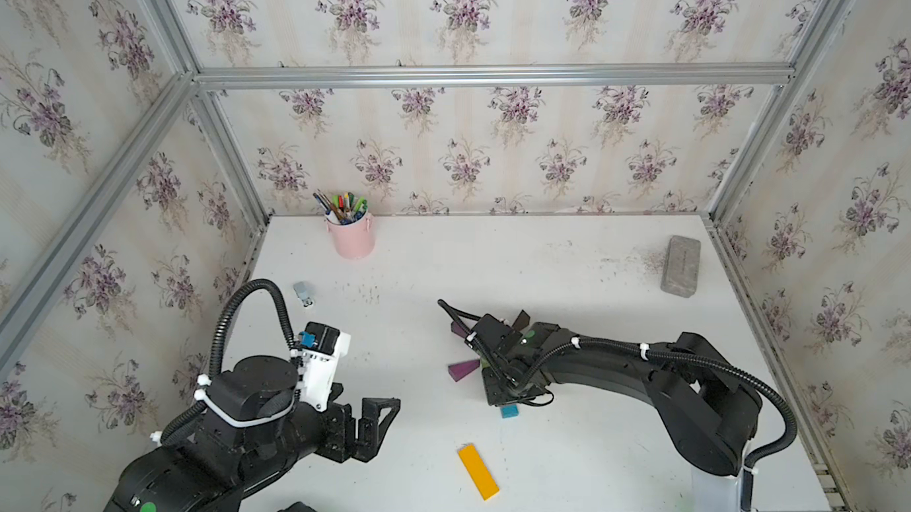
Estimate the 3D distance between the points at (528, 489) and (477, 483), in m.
0.086
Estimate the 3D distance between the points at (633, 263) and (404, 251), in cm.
54.4
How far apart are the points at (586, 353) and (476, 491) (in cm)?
37.4
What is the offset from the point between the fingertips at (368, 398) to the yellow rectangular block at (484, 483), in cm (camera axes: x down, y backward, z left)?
19.9, -19.2, -15.3
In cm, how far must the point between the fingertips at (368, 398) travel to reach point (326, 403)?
10.8
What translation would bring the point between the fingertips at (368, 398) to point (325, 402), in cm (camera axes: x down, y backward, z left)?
-2.5, 10.3, 2.3
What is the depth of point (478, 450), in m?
0.857
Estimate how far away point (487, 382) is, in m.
0.825
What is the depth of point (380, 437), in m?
0.561
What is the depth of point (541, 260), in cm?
113.2
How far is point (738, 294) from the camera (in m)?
1.105
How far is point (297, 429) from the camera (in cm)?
49.6
